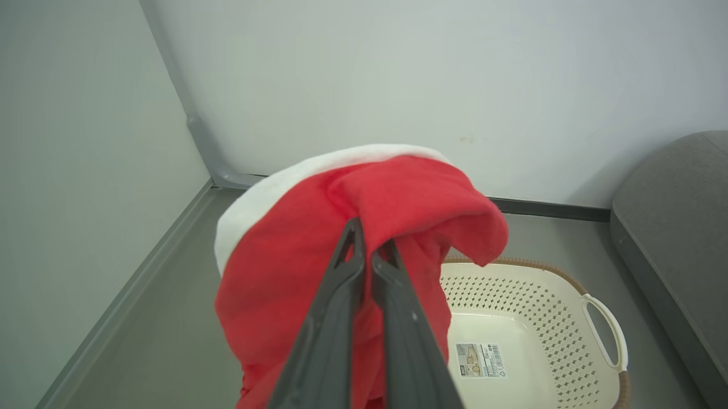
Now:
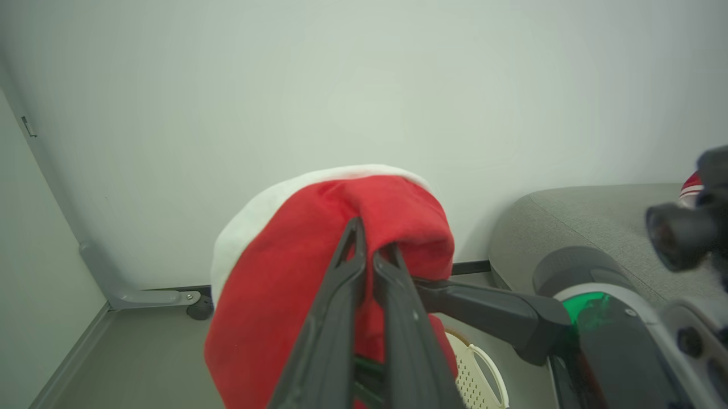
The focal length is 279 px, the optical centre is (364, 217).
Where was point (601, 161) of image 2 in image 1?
out of view
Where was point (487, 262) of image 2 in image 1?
[607, 211]
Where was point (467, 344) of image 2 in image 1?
[582, 293]
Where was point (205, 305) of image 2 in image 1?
hidden
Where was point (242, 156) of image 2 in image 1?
[353, 32]
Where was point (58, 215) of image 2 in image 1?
[169, 83]
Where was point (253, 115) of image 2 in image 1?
out of view
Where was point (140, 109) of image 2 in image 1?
out of view
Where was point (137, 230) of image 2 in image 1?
[238, 111]
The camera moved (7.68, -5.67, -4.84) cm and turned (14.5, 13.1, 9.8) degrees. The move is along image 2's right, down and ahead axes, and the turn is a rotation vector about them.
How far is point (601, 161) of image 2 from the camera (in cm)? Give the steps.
Match in image 1: out of view, so can't triangulate
Depth by eye ~ 76.4 cm
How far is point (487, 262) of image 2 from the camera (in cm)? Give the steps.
Match in image 1: (607, 211)
Lens distortion: too large to triangulate
Depth by eye ~ 89.1 cm
